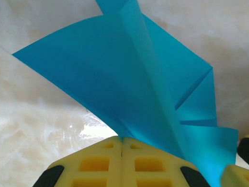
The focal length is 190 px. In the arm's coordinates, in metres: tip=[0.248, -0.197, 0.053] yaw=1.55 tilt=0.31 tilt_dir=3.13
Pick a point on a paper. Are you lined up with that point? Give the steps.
Paper: pixel (128, 81)
Spot straight below the gripper: (122, 115)
Gap right in the image: about 0.003 m
Gap up in the image: about 0.028 m
Image right, in the arm's axes = (cos(yaw), sin(yaw)) = (cos(1.55), sin(1.55)) = (0.021, 1.000)
Image up, in the arm's axes = (-sin(yaw), cos(yaw)) = (-1.000, 0.021)
Move = gap right * image right + gap up * image up = 0.003 * (0.021, 1.000) + 0.028 * (-1.000, 0.021) = (-0.028, 0.004) m
New position = tip + move = (0.248, -0.197) + (-0.028, 0.004) = (0.220, -0.193) m
Length of the move = sqrt((-0.028)^2 + 0.004^2) = 0.028 m
Lined up (within 0.02 m)? 0.028 >= 0.02, so no
